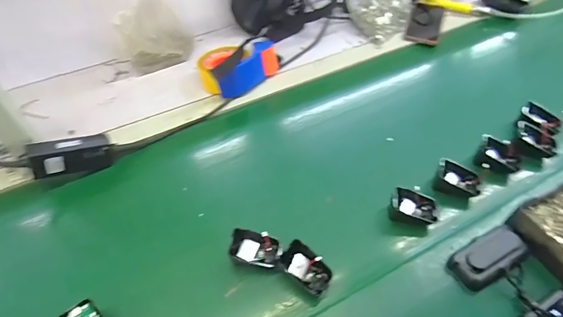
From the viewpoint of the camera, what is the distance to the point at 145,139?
0.628 meters

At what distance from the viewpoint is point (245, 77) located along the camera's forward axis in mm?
683

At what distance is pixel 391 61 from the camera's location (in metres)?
0.874

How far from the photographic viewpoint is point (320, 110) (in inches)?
27.35

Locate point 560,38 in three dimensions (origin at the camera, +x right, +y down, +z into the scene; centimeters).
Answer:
(75.3, -32.4, 96.1)

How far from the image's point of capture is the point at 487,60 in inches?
38.85

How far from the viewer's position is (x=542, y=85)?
36.18 inches

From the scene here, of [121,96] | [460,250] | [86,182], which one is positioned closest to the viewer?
[460,250]

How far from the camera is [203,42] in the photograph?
2.774ft

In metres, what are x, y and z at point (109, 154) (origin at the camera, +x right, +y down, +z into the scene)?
(-0.286, -0.007, 0.592)

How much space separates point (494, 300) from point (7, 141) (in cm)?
70.5

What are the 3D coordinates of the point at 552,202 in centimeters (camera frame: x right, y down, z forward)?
(38.9, 6.4, 51.2)

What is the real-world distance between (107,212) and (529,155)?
74.2cm

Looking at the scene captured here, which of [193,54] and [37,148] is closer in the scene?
[37,148]

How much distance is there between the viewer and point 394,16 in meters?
0.843

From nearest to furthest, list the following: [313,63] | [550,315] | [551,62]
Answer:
[550,315], [313,63], [551,62]

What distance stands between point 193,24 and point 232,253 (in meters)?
0.844

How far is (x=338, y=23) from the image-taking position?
34.20 inches

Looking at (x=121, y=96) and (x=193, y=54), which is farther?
(x=193, y=54)

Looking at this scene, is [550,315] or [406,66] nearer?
[550,315]

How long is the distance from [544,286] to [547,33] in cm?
78.5

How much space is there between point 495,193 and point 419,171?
37.3 cm

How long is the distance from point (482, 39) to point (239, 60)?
69.4 cm
